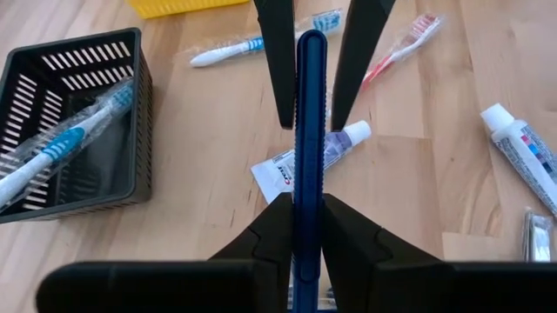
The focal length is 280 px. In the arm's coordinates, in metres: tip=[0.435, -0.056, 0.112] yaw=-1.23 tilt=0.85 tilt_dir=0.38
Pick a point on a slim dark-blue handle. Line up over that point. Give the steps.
Slim dark-blue handle: pixel (311, 103)
Going straight down, the gripper lands at: (307, 208)
Offset right in the picture ≈ 0.002 m
Offset up in the picture ≈ 0.024 m
Picture right, in the arm's axes = (cos(yaw), sin(yaw)) = (cos(-1.23), sin(-1.23)) = (0.334, -0.942)
Picture up, in the arm's axes = (-sin(yaw), cos(yaw)) = (0.942, 0.334)
Move = offset right * picture right + offset up * picture up = 0.002 * (0.334, -0.942) + 0.024 * (0.942, 0.334) = (0.023, 0.006) m
Goal = tip + move = (0.435, -0.056) + (0.023, 0.006) = (0.458, -0.050) m
Distance to move = sqrt(0.023^2 + 0.006^2) = 0.024 m
Lined up already (within 0.02 m)? 0.024 >= 0.02, so no
